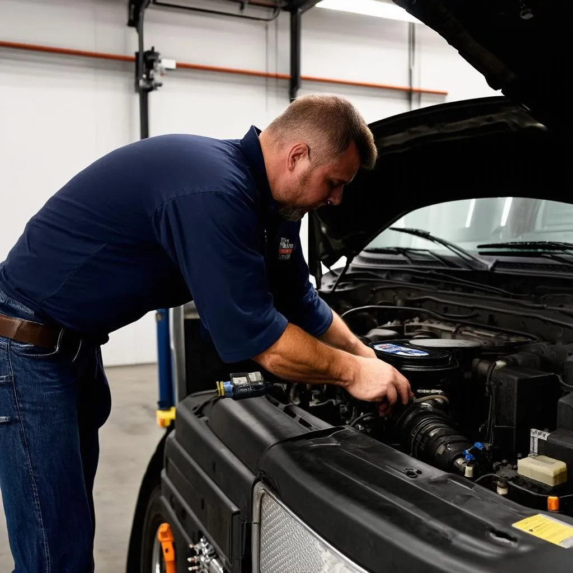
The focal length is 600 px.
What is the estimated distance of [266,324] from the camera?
1316 mm

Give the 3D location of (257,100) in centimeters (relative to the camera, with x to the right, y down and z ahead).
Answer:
(-33, -209, 669)

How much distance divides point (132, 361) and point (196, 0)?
3.86 metres

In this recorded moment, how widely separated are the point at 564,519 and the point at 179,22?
6.38 metres

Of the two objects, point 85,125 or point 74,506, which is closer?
point 74,506

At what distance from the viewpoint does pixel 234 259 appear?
1.27m

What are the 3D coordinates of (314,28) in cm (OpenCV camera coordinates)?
(33, -299, 692)

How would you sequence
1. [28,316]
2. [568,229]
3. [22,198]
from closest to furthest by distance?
[28,316] < [568,229] < [22,198]

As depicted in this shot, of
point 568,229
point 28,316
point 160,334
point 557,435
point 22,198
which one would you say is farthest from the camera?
point 22,198

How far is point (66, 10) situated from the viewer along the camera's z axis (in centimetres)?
588

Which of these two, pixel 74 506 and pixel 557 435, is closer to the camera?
pixel 557 435

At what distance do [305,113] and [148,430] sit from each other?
326 cm

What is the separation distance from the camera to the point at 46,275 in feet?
4.96

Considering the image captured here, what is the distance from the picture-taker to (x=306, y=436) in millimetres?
1426

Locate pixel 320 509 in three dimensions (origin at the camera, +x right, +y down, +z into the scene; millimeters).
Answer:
(66, 427, 1141)

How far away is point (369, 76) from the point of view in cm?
720

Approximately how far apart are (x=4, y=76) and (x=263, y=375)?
4.97 m

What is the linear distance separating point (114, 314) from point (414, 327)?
1115mm

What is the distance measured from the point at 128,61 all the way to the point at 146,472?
5059 mm

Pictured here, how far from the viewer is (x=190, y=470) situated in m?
1.77

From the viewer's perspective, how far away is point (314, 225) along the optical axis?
233 centimetres

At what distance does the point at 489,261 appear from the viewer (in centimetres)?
223
